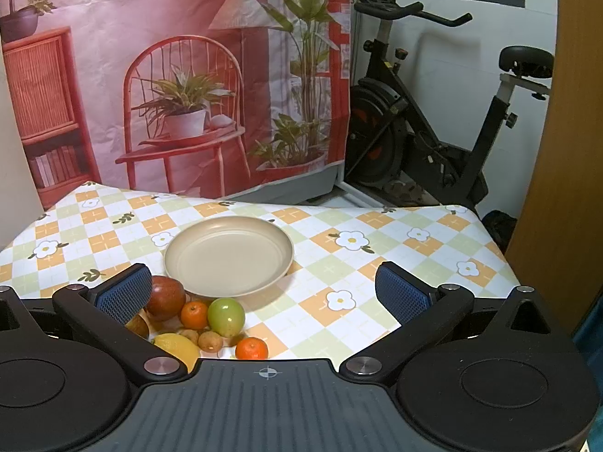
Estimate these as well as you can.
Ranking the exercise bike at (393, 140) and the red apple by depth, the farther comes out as the exercise bike.
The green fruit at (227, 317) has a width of 4.5 cm.
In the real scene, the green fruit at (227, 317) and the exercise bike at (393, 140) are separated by 121.6 cm, point to point.
